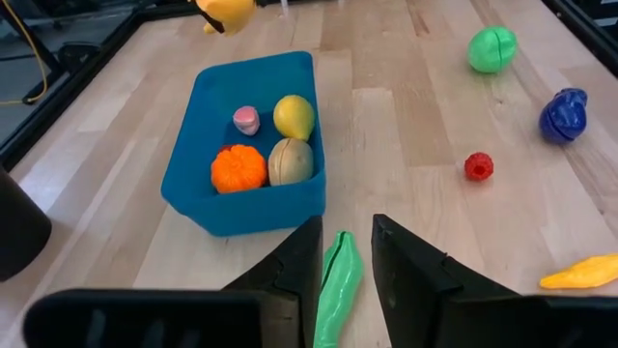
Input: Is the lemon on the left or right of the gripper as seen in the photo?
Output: left
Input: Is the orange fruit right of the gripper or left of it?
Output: left
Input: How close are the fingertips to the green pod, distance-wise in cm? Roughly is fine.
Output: 11
